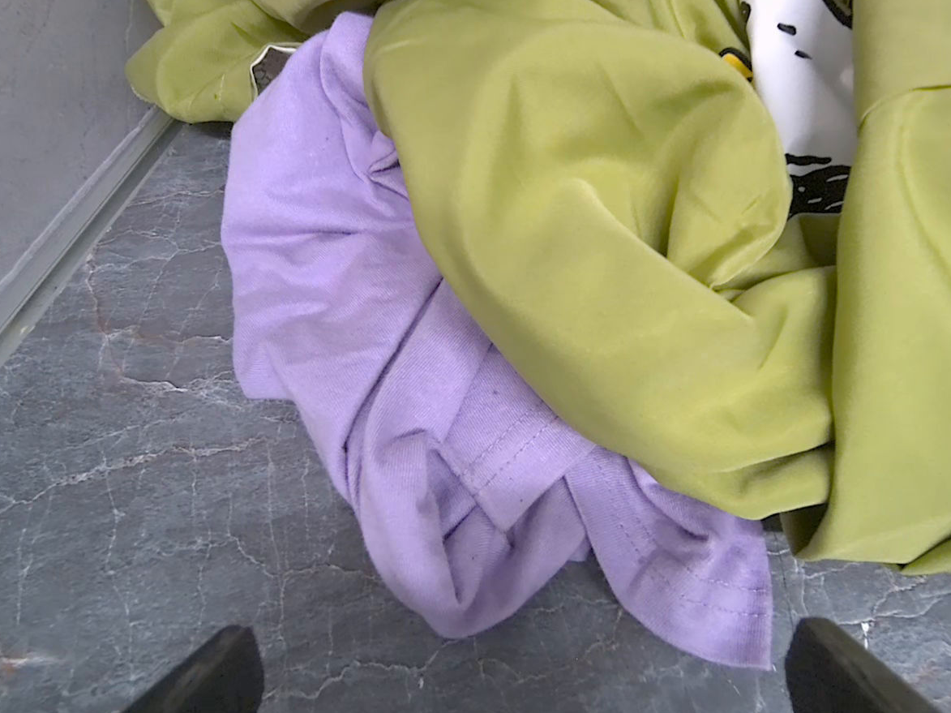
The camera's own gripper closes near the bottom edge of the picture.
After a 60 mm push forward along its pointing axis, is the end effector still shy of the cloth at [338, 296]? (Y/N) Y
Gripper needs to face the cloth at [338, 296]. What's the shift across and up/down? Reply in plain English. 61 mm left and 22 mm up in the tool frame.
